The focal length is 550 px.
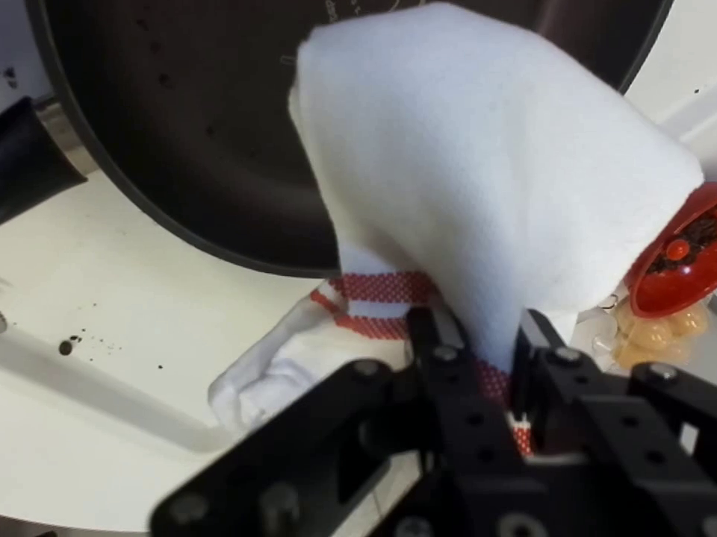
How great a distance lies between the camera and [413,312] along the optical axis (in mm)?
155

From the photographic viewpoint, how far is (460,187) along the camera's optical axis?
13.7 centimetres

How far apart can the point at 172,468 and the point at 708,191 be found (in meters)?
0.547

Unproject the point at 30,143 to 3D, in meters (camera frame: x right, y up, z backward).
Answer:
(-0.140, 0.054, -0.239)

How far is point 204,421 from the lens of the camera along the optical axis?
0.489 meters

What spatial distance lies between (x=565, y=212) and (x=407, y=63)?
0.185 feet

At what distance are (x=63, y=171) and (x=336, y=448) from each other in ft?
0.697

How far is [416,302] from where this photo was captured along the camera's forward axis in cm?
16.5

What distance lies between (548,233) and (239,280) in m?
0.290

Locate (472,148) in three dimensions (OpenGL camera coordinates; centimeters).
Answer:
(2.8, 3.0, -13.6)

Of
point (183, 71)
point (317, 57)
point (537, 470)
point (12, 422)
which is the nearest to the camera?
point (537, 470)

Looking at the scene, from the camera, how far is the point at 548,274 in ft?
0.481

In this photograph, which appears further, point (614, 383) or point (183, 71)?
point (183, 71)

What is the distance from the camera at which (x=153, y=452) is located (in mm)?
484

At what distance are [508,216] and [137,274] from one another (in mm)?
288

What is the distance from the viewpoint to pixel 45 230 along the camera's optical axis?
1.042 feet

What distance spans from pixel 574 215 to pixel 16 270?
0.315 m

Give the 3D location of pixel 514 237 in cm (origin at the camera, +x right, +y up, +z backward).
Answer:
(4.0, 0.8, -13.9)

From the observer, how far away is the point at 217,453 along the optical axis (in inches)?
19.61

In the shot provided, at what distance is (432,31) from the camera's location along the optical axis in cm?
14.4

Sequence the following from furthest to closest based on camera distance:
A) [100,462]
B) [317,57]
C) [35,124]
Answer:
[100,462] → [35,124] → [317,57]

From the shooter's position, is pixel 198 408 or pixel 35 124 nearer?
pixel 35 124

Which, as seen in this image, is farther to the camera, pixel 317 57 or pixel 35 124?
pixel 35 124
